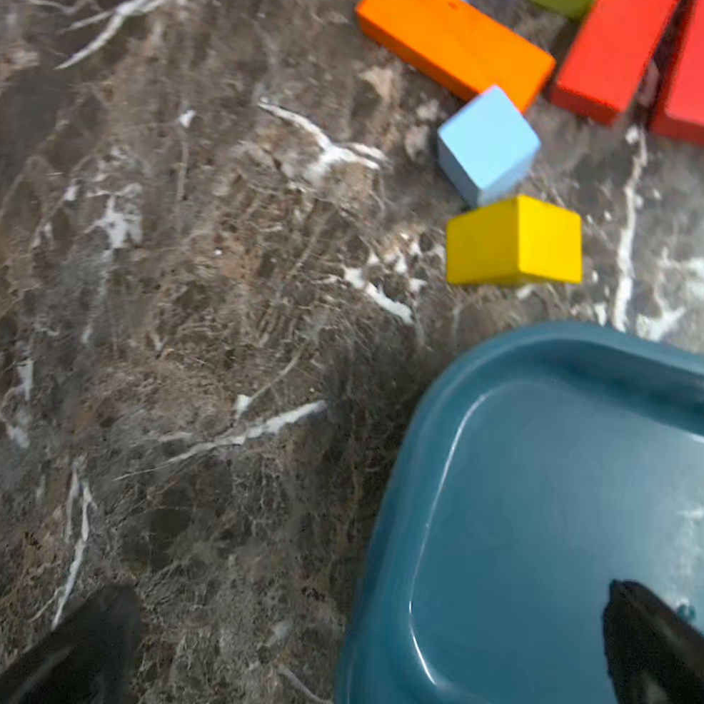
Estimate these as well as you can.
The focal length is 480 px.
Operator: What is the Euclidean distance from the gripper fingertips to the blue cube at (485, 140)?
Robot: Approx. 16.3 cm
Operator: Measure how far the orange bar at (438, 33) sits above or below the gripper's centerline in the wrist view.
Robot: 10.2 cm up
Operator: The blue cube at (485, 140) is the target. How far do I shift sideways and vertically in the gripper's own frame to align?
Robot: 4.9 cm to the right, 6.5 cm up
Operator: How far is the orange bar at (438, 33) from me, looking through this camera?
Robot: Approx. 21.5 cm
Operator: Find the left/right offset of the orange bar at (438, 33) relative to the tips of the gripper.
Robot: 3.4 cm to the right
